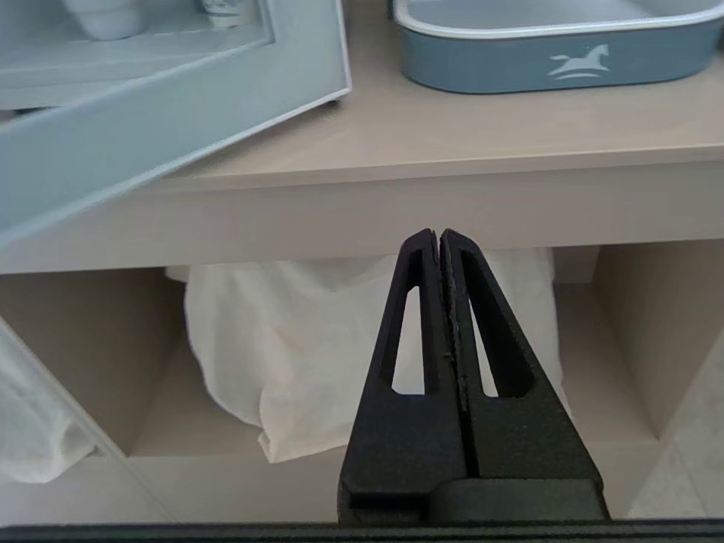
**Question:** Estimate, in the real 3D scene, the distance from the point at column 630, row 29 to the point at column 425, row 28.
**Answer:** 188 millimetres

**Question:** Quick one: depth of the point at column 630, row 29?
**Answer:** 425 millimetres

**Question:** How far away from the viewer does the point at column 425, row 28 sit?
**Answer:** 471 millimetres

